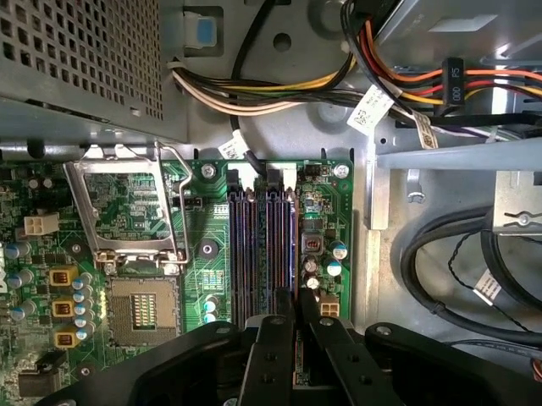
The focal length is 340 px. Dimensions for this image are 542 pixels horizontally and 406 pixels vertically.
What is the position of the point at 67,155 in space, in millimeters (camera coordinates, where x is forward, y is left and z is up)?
(188, 116, 29)

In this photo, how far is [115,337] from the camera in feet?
0.630

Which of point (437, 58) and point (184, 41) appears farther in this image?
point (184, 41)

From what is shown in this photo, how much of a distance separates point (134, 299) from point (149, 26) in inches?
5.53

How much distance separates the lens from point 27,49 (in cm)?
6.6

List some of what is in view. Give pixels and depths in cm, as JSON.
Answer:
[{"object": "capacitors", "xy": [334, 271], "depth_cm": 18.0}, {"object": "ram", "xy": [292, 245], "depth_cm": 17.1}]

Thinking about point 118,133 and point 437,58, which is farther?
point 437,58

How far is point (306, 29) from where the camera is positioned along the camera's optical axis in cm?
18.2

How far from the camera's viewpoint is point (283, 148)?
189mm

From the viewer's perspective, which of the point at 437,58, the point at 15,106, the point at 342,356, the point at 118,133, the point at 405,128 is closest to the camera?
the point at 15,106

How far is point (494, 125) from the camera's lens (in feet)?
0.544

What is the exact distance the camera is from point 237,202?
0.172 m

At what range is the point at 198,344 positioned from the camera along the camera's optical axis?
9.9 centimetres

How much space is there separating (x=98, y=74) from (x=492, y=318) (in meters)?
0.239

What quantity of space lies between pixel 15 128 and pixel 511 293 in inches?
9.06

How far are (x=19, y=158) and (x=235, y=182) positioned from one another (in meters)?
0.127

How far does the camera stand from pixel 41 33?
7.1cm

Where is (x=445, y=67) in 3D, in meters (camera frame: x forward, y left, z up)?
(0.151, -0.079, 0.064)
